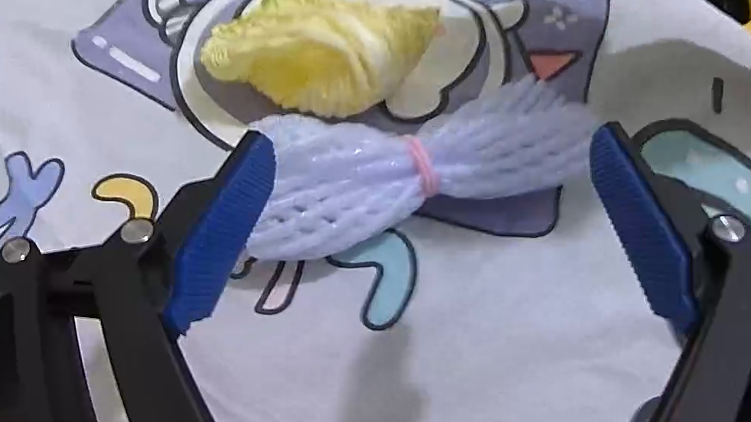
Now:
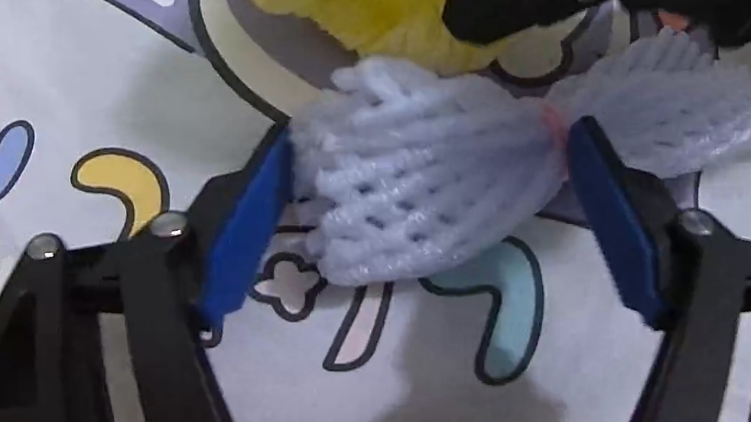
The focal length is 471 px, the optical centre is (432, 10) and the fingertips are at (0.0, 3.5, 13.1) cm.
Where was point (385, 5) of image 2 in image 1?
[295, 71]
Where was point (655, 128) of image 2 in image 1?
[500, 158]
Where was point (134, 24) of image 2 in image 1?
[133, 93]
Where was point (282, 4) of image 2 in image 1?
[229, 74]
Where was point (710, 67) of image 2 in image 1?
[559, 108]
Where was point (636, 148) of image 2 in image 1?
[482, 174]
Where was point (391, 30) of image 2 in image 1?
[301, 88]
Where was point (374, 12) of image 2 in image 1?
[288, 76]
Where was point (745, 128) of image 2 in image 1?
[581, 156]
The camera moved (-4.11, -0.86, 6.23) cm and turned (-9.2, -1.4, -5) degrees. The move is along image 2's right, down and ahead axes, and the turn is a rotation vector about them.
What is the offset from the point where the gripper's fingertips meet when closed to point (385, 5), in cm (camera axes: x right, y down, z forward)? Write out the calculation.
In image 1: (295, 71)
Lens distortion: too large to triangulate
Depth ≈ 13.5 cm
Right of the camera = (x - centre x) · depth / focal length = (385 - 432) · 13.5 / 471 = -1.3 cm
Down from the camera = (y - centre y) · depth / focal length = (5 - 10) · 13.5 / 471 = -0.1 cm
From the fingertips = (right, down, depth) - fingertips = (-1.3, -0.1, 13.5) - (0.0, 3.5, 13.1) = (-1.3, -3.6, 0.4) cm
Between the fingers? no
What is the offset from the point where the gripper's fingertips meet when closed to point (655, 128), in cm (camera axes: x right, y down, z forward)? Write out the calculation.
In image 1: (500, 158)
Lens distortion: too large to triangulate
Depth ≈ 12.1 cm
Right of the camera ≈ 6.4 cm
Down from the camera ≈ 3.4 cm
From the fingertips = (right, down, depth) - fingertips = (6.4, 3.4, 12.1) - (0.0, 3.5, 13.1) = (6.4, -0.1, -1.0) cm
Between the fingers? no
